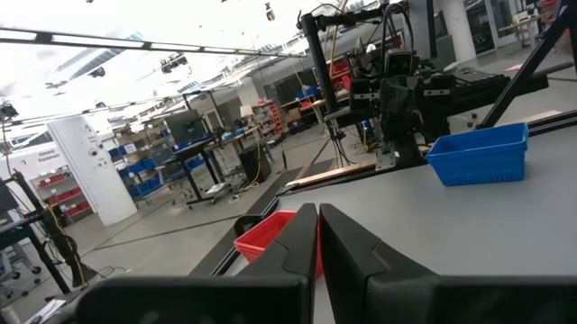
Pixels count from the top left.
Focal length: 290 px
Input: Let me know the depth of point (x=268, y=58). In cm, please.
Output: It's 449.3 centimetres away.
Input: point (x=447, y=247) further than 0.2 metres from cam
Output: Yep
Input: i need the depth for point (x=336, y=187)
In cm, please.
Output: It's roughly 64.9 centimetres from the lens.
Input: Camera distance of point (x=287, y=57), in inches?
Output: It's roughly 176.2 inches from the lens.
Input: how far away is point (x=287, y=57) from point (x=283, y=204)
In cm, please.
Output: Looks like 417.2 centimetres.
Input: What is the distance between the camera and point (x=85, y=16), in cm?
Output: 327.7 centimetres.
